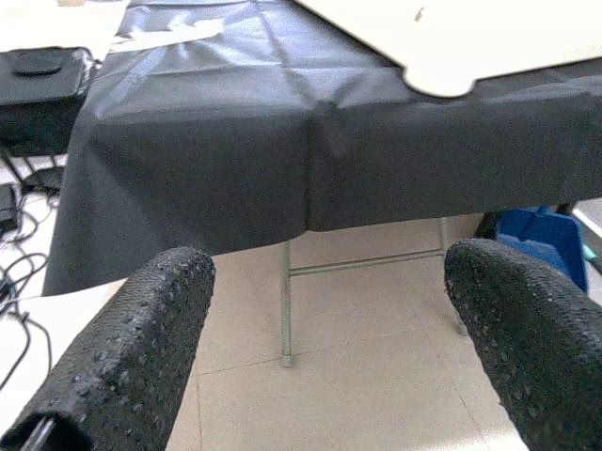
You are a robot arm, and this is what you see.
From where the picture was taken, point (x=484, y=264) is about 8cm away.
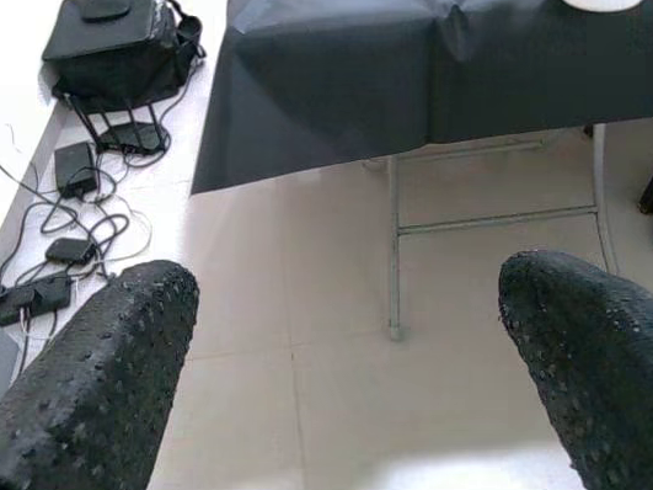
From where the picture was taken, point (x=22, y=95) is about 136cm away.
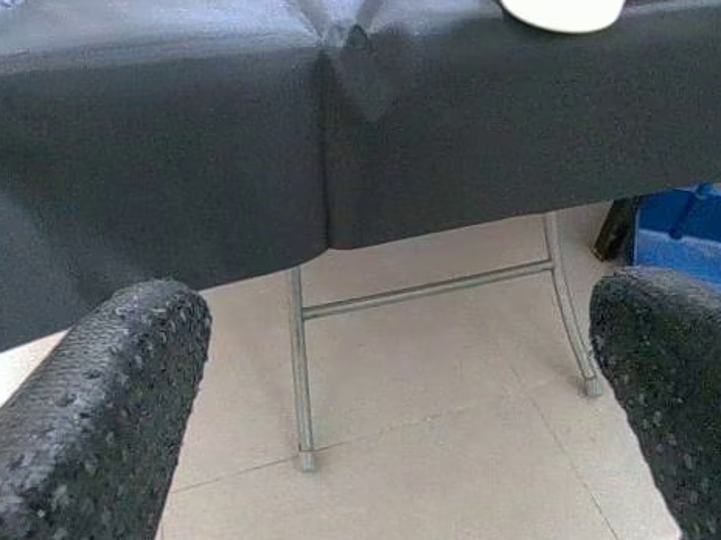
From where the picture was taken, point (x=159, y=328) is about 8cm away.
